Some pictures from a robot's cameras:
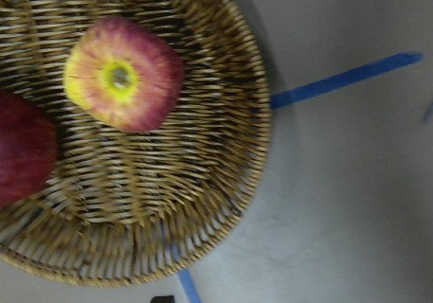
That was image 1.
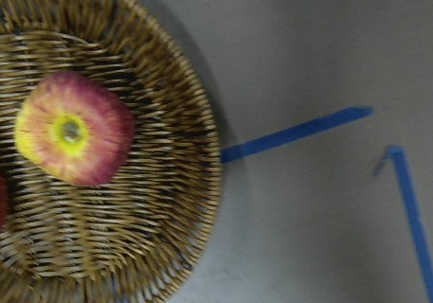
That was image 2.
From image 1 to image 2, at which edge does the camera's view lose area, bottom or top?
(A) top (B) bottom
B
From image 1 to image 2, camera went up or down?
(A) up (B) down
A
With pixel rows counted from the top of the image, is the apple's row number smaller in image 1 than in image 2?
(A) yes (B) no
A
